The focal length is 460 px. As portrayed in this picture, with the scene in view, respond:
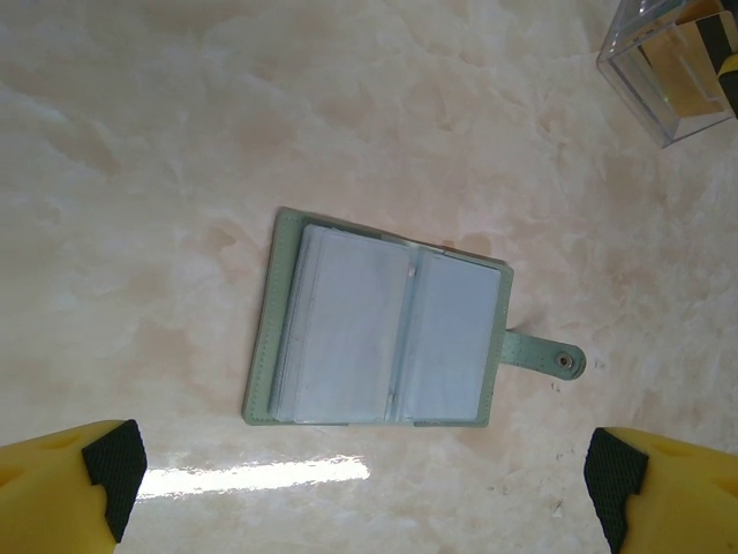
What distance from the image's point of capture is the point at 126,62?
7.27 inches

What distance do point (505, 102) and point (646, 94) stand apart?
158 mm

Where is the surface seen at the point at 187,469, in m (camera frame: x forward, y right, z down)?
(0.207, -0.080, 0.086)

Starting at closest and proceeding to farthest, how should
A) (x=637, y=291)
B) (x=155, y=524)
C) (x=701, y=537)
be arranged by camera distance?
(x=701, y=537) < (x=155, y=524) < (x=637, y=291)

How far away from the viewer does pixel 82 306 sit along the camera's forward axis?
18.3cm

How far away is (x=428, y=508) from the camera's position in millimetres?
277

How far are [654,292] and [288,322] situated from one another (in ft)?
1.077

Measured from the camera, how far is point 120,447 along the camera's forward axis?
8.7 centimetres

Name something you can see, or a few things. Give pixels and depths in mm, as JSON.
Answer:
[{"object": "marbled beige table", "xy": [174, 139], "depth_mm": 195}]

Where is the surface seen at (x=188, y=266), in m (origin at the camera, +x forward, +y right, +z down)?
(0.202, -0.077, -0.007)

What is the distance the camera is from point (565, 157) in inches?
12.50

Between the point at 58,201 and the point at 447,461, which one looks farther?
the point at 447,461

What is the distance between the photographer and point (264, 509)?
226mm

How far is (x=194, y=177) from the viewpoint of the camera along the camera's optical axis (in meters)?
0.200

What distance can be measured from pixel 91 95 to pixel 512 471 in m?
0.324

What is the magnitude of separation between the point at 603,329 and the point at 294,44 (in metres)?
0.300

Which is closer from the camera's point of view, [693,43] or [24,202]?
[24,202]

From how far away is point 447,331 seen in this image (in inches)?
10.50
